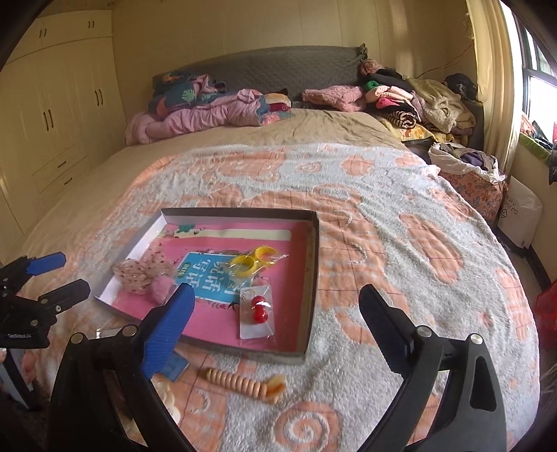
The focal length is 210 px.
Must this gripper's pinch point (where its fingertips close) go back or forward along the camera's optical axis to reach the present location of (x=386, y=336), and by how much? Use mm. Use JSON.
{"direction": "back", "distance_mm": 54}

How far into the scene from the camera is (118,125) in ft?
6.507

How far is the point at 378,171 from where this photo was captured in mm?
517

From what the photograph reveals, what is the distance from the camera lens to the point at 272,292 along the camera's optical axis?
263 millimetres

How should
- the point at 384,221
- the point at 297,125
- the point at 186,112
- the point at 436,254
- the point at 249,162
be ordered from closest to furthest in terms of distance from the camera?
the point at 436,254 < the point at 384,221 < the point at 249,162 < the point at 297,125 < the point at 186,112

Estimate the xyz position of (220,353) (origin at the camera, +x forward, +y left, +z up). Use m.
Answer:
(0.200, 0.062, -0.137)

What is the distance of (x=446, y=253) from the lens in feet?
0.881

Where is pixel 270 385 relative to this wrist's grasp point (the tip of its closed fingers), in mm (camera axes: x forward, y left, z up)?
(34, 7, -113)

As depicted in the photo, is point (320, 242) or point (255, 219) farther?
point (255, 219)

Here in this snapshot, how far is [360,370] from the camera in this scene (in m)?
0.166

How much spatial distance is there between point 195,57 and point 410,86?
81.92 inches

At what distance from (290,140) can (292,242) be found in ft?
1.940

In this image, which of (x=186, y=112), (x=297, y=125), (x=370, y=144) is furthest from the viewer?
(x=186, y=112)

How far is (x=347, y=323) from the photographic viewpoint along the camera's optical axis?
0.701 feet

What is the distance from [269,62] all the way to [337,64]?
60.7 cm

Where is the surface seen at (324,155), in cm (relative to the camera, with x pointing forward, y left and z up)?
(61.2, -14.5, 21.9)

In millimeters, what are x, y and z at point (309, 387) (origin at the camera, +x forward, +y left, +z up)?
(164, -32, -154)

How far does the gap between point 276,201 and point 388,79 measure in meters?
1.534

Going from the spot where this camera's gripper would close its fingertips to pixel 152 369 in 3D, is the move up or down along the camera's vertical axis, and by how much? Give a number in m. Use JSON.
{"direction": "down", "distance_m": 0.017}

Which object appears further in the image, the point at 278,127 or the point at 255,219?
the point at 278,127

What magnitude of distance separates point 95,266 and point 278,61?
1981mm

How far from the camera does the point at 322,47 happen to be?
1370 mm

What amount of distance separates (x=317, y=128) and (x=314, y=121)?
16.0 cm

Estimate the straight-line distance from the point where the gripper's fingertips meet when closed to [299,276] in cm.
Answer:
15.5

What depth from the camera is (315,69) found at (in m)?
1.462

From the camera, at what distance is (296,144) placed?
737 mm

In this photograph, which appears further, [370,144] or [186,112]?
[186,112]
